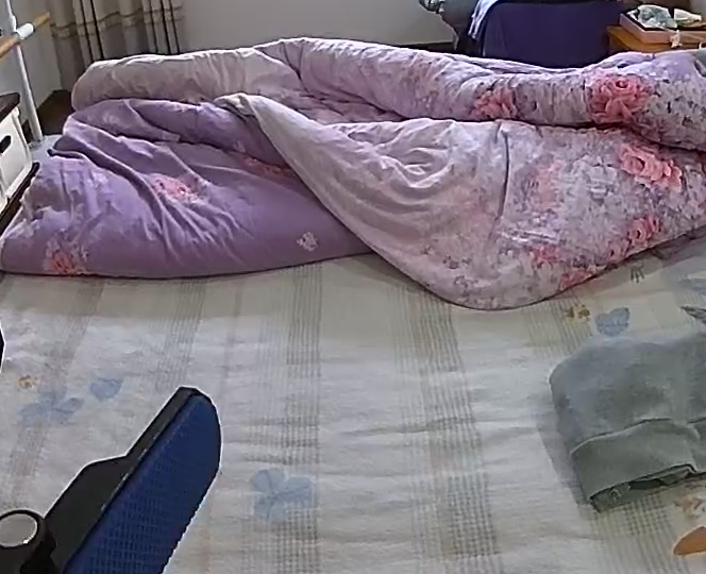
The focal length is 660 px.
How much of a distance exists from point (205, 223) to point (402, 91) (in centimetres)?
57.8

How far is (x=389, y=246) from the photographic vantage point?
1166mm

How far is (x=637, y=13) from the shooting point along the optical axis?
2.19 metres

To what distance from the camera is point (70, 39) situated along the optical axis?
3.21m

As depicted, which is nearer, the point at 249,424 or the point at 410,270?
the point at 249,424

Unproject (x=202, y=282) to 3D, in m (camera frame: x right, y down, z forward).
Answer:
(-0.282, -0.005, 1.206)

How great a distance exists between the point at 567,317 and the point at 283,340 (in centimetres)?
46.8

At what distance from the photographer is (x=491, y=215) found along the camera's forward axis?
1.15 m

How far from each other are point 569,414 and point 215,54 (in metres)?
1.29

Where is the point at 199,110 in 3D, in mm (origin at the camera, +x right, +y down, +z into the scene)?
(-366, -398, 1456)

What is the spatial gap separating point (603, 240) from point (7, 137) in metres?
2.34

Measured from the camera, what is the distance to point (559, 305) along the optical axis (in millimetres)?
1065

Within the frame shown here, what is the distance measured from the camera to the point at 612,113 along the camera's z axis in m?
1.15

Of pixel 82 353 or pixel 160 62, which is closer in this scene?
pixel 82 353

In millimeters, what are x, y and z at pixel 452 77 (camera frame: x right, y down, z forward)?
(218, -475, 1418)

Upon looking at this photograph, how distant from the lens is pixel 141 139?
149.1 centimetres

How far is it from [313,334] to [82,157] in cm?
75.2

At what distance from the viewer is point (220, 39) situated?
3.29 m

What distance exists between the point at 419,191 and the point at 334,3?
2430 mm

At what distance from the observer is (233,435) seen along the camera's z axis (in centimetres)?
91.9

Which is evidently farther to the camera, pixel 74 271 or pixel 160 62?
pixel 160 62

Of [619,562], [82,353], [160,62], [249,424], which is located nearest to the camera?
[619,562]

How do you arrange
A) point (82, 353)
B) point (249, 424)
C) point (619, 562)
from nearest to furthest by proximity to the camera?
point (619, 562) → point (249, 424) → point (82, 353)
